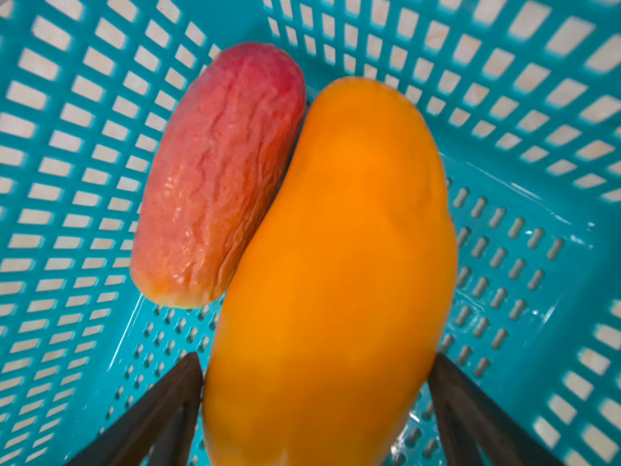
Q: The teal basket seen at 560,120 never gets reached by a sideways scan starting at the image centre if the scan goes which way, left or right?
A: Left.
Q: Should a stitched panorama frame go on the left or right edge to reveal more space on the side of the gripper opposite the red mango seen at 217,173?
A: Right.
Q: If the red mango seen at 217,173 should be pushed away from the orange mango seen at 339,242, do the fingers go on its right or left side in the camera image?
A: Right.
